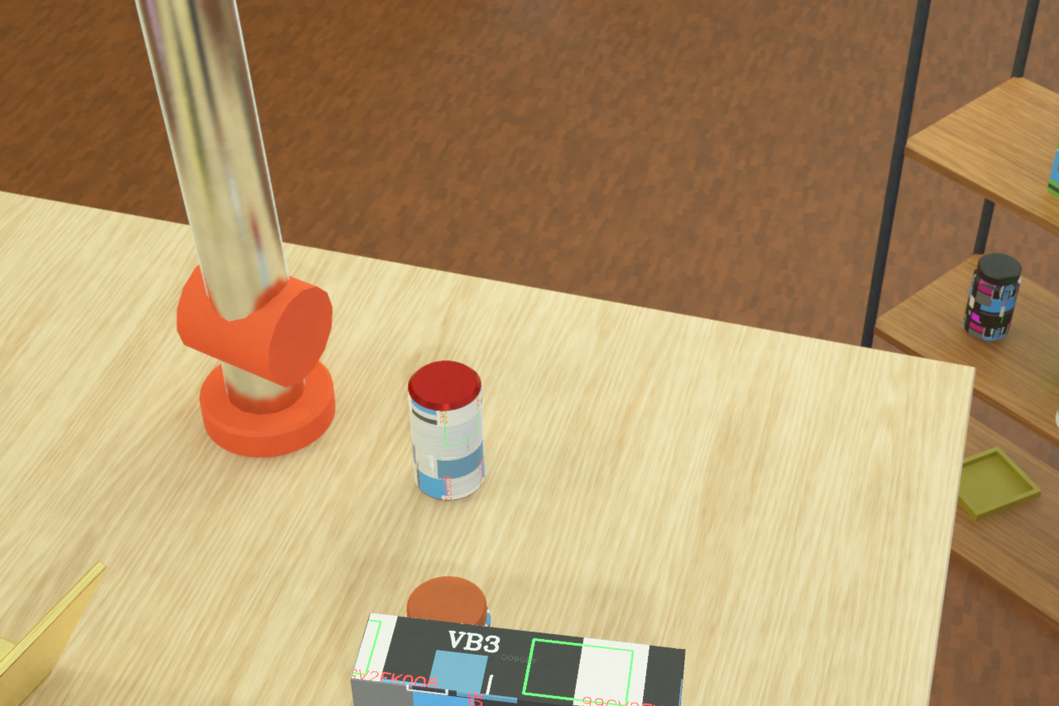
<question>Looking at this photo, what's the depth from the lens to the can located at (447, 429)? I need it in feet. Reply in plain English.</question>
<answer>Somewhere near 4.7 ft.</answer>
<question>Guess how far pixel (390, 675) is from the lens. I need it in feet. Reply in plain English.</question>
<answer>Pixel (390, 675) sits about 3.3 ft away.</answer>
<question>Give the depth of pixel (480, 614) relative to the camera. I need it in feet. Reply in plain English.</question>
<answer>Maybe 4.2 ft.</answer>
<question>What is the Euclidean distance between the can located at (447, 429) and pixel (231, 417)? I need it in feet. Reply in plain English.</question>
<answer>Looks like 0.8 ft.</answer>
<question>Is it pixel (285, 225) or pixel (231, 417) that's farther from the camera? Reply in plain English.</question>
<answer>That's pixel (285, 225).</answer>
